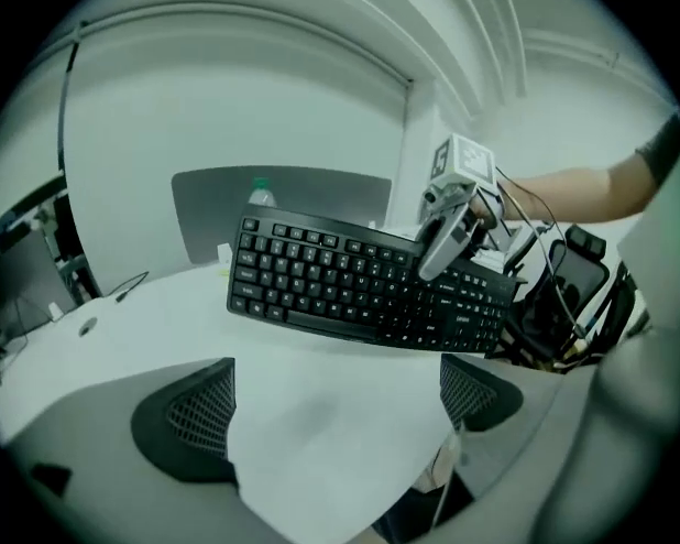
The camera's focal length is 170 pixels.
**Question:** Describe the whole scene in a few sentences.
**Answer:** A black computer keyboard is held up above a white table by a hand-held gripper device, with a person's arm reaching in from the right. Behind it are a grey panel, a bottle with a green cap and a pale wall. A black chair and some cables are visible on the right, and the camera's own gripper jaws show at the bottom.

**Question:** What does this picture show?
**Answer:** It shows a fisheye view of a black keyboard being held over a white table by a gripper device at the end of a person's arm.

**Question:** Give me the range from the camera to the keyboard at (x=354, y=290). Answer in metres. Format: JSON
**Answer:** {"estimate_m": 0.191}

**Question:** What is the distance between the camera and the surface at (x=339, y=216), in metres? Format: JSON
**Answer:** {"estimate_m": 0.611}

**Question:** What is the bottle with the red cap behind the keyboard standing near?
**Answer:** The bottle's cap is green, not red, and it is in front of a grey panel.

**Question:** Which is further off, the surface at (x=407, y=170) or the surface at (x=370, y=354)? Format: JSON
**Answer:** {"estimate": "surface at (x=407, y=170)"}

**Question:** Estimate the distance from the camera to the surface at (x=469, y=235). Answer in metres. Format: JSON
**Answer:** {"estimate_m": 0.155}

